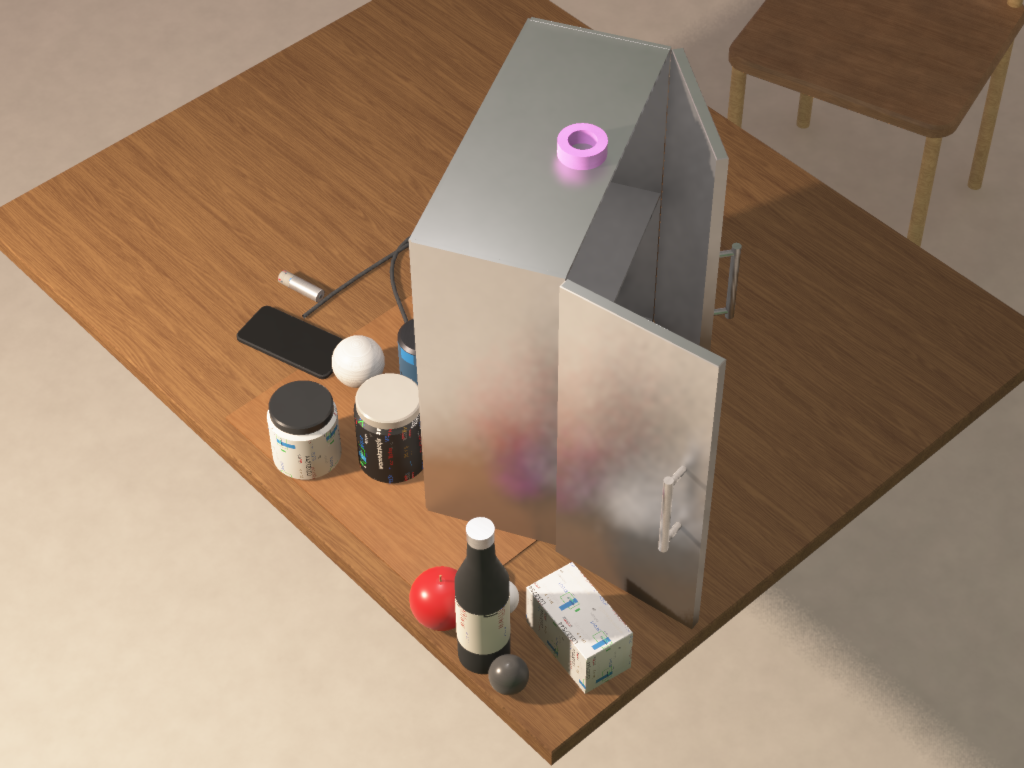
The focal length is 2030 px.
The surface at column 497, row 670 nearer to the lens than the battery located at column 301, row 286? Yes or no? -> Yes
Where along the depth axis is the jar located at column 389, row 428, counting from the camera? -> Roughly 7.8 ft
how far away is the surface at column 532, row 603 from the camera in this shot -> Roughly 7.5 ft
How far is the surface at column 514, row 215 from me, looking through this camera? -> Roughly 7.0 ft
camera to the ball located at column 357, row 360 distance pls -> Roughly 8.3 ft
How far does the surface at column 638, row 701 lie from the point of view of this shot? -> Roughly 10.9 ft
